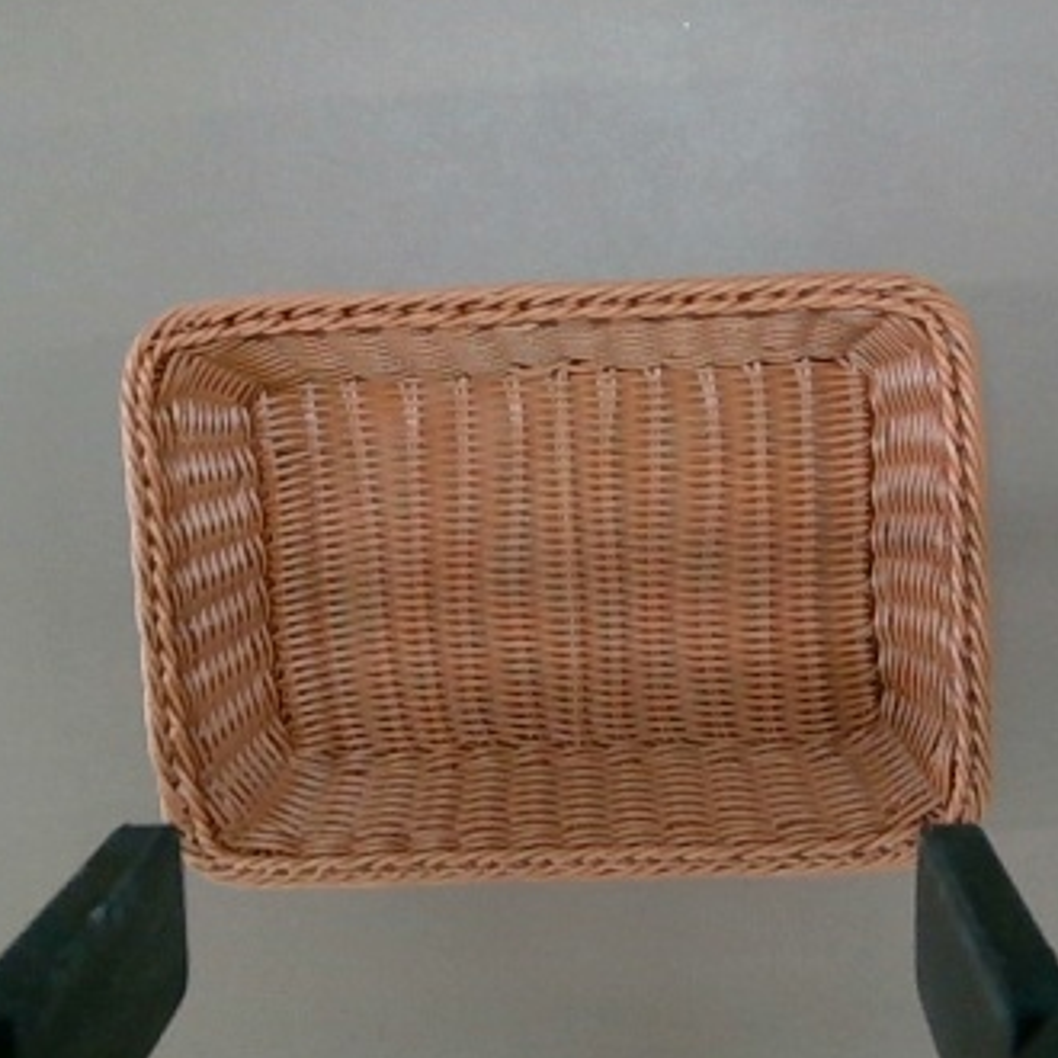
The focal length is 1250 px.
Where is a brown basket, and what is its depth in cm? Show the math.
Location: (533, 578)
Edge pixels: (138, 599), (984, 566)
Size in pixels = √((984 − 138)² + (599 − 566)²) = 847 px
Physical size ≈ 34.0 cm
Depth = focal length × physical size / size in pixels = 1250 × 34.0 / 847 = 50.2 cm
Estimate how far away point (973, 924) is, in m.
0.12
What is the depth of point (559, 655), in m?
0.56
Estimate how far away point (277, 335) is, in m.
0.50
